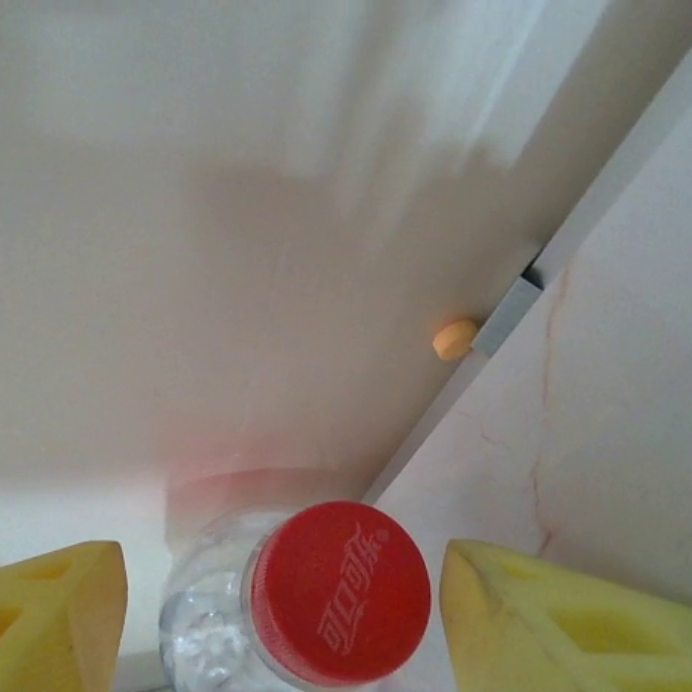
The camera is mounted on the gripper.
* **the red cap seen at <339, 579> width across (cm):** 2.8
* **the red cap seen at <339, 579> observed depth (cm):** 9.0
